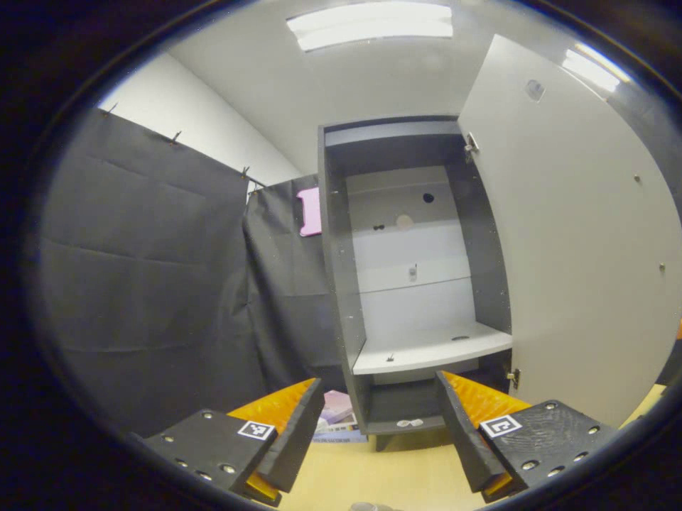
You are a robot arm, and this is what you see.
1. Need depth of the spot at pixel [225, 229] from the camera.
1136 millimetres
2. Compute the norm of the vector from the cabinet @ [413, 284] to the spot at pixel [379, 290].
110 millimetres
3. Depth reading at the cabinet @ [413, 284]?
677 millimetres
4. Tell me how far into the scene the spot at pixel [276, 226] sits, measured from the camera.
1116 millimetres
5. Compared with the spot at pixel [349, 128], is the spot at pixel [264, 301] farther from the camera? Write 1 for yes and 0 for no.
1
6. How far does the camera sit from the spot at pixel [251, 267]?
1097 millimetres
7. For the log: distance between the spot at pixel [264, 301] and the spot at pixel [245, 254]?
293 millimetres
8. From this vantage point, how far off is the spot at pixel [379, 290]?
694 millimetres
